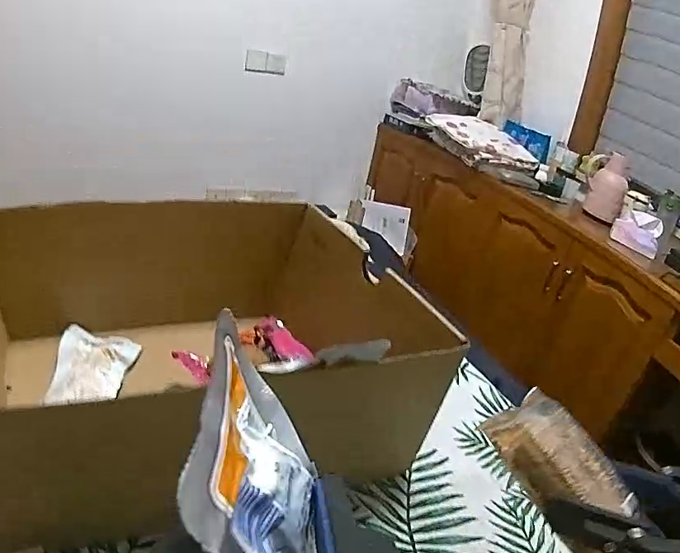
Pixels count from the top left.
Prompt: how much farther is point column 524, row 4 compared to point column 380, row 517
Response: 5 feet

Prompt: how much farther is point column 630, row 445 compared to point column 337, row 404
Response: 4 feet

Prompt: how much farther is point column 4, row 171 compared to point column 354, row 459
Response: 4 feet

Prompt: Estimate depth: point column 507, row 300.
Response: 6 feet

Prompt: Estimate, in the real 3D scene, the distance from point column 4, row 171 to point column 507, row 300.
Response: 6 feet

